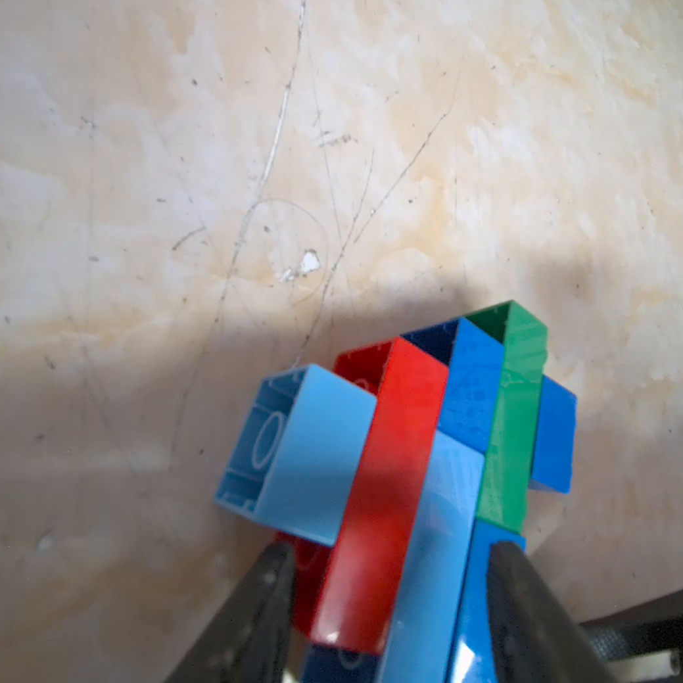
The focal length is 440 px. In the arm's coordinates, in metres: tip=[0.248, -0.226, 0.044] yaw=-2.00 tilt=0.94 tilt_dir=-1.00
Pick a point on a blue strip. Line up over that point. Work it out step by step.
Blue strip: at (434, 574)
Where the gripper would land: (383, 564)
Error right in the picture ≈ 0.015 m
Error up in the picture ≈ -0.003 m
Picture right, in the arm's axes = (cos(yaw), sin(yaw)) = (cos(-2.00), sin(-2.00)) = (-0.416, -0.909)
Picture up, in the arm's axes = (-sin(yaw), cos(yaw)) = (0.909, -0.416)
Move = error right × picture right + error up × picture up = 0.015 × (-0.416, -0.909) + (-0.003) × (0.909, -0.416) = (-0.009, -0.012) m
Target = tip + move = (0.248, -0.226) + (-0.009, -0.012) = (0.239, -0.238) m
Distance to move = √((-0.009)² + (-0.012)²) = 0.015 m
Lined up before moving (within 0.02 m)? 0.015 < 0.02, so yes
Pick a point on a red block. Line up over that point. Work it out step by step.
Red block: at (407, 418)
Where the gripper would land: (383, 564)
Error right in the picture ≈ 0.006 m
Error up in the picture ≈ 0.030 m
Picture right, in the arm's axes = (cos(yaw), sin(yaw)) = (cos(-2.00), sin(-2.00)) = (-0.416, -0.909)
Picture up, in the arm's axes = (-sin(yaw), cos(yaw)) = (0.909, -0.416)
Move = error right × picture right + error up × picture up = 0.006 × (-0.416, -0.909) + 0.030 × (0.909, -0.416) = (0.025, -0.018) m
Target = tip + move = (0.248, -0.226) + (0.025, -0.018) = (0.273, -0.244) m
Distance to move = √(0.025² + (-0.018)²) = 0.031 m
Lined up before moving (within 0.02 m)? 0.031 ≥ 0.02, so no
